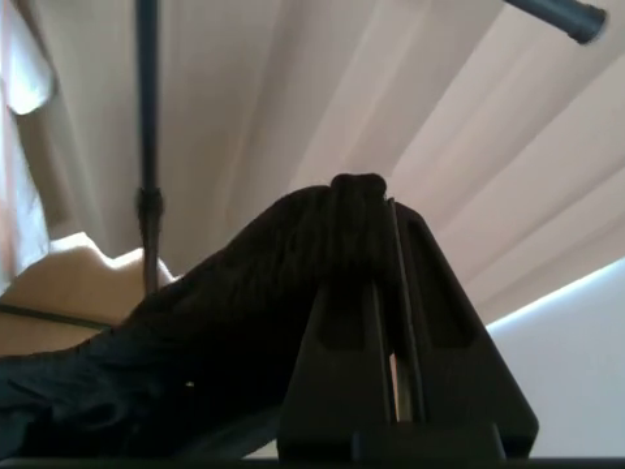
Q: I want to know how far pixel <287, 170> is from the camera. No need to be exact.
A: 0.90 m.
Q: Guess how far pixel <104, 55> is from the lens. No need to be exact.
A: 0.71 m.
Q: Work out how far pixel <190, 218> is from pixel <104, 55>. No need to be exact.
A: 0.48 m.
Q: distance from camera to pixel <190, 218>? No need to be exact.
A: 1.12 m.
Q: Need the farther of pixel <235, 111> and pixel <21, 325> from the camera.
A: Pixel <21, 325>.
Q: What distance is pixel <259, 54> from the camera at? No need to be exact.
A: 0.68 m.
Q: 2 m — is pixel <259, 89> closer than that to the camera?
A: Yes.
